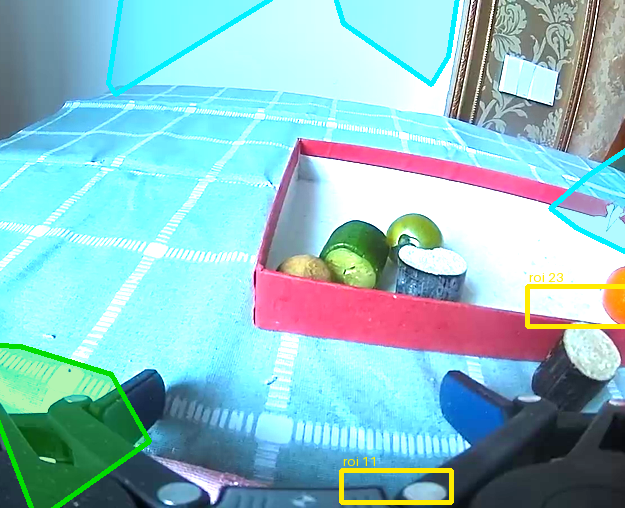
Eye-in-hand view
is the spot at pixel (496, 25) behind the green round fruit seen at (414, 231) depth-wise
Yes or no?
yes
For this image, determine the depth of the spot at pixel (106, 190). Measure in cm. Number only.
29.6
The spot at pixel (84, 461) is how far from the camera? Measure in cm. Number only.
6.8
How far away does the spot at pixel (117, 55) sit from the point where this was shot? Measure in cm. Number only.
73.3
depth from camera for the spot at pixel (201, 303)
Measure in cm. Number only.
20.3
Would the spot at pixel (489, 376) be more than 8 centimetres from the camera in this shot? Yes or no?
yes
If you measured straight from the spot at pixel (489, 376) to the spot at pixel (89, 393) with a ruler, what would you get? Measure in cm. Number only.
18.1
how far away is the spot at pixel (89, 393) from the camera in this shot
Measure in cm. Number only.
14.6
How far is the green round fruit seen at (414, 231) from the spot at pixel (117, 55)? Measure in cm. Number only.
79.2
